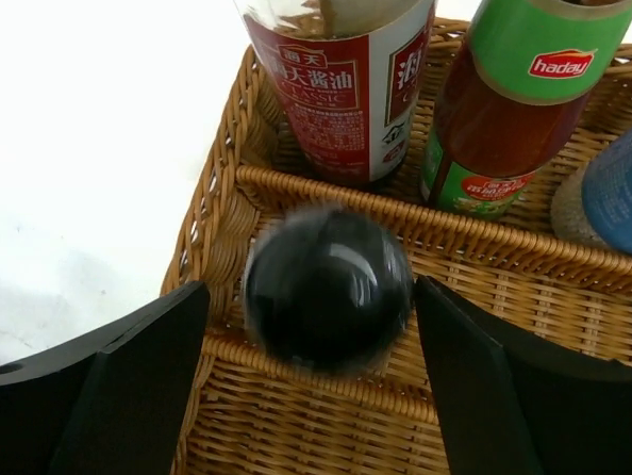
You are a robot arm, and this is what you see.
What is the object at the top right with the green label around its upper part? It is a bottle of dark reddish-brown sauce.
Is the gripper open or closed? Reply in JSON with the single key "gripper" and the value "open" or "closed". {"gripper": "open"}
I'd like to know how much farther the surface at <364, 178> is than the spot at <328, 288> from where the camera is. 86 mm
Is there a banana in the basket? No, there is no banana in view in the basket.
